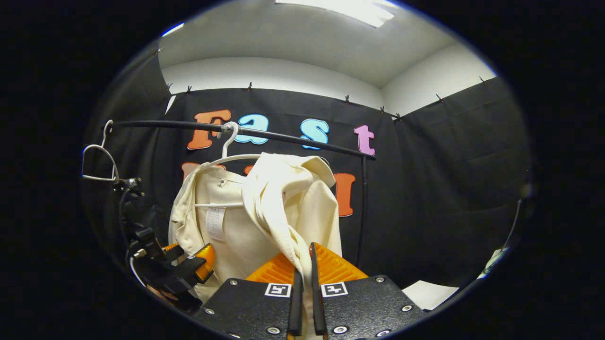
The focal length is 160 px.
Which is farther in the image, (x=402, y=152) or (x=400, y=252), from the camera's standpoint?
(x=402, y=152)

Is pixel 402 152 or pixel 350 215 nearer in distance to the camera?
pixel 350 215

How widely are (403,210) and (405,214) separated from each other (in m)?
0.045

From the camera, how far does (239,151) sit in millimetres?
901

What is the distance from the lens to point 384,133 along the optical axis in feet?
3.921

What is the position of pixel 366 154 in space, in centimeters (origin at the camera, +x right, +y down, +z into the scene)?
(22.3, -7.4, 49.5)

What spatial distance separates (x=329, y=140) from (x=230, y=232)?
37.94 inches

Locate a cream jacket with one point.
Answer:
(264, 208)

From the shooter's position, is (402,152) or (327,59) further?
(327,59)

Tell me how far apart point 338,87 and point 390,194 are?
173.5cm

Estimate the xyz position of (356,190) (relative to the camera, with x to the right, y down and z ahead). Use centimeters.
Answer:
(36.2, 13.0, 98.5)

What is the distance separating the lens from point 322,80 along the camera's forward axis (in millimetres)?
1739

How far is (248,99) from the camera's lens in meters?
0.984

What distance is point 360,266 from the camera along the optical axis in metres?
0.397

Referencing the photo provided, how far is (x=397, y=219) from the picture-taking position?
1.010 meters

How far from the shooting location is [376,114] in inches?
48.34

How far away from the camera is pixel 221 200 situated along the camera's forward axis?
287 mm

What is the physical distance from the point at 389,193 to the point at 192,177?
1229 millimetres
